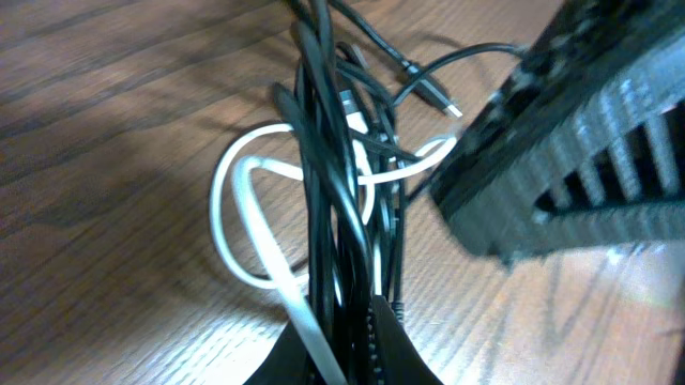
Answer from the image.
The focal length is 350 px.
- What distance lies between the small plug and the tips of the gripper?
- 14.8cm
